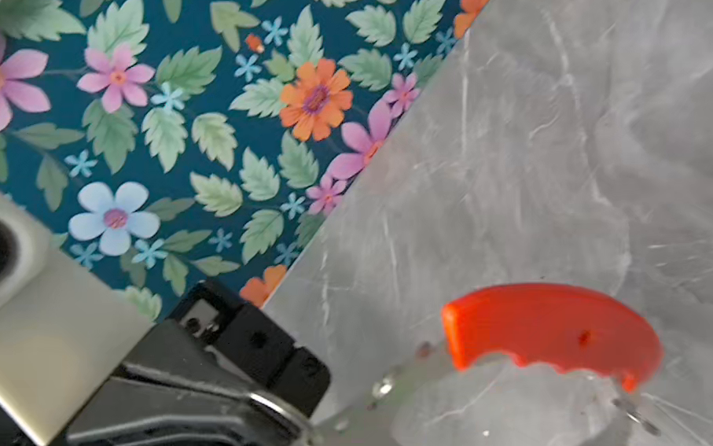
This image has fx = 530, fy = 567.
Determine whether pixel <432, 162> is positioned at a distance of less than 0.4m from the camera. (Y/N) N
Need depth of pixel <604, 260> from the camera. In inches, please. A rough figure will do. 16in
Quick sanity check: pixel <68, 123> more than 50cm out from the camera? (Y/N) Y
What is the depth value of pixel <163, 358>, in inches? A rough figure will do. 7in
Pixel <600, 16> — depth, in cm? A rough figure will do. 52cm
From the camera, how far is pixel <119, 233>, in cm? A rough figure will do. 69cm
